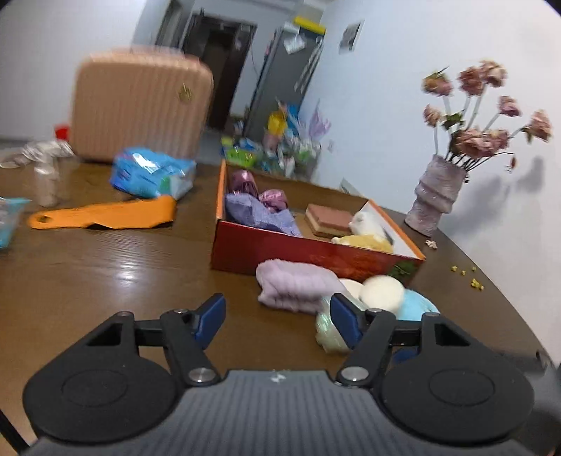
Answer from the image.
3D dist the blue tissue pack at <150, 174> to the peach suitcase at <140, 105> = 6.4 inches.
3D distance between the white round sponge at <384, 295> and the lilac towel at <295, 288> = 4.7 inches.
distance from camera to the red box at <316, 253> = 12.8 inches.
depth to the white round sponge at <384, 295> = 12.1 inches.
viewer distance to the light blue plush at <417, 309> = 12.4 inches.
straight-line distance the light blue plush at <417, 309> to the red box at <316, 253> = 6.5 inches.
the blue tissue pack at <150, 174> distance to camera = 15.3 inches.
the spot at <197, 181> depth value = 20.6 inches.
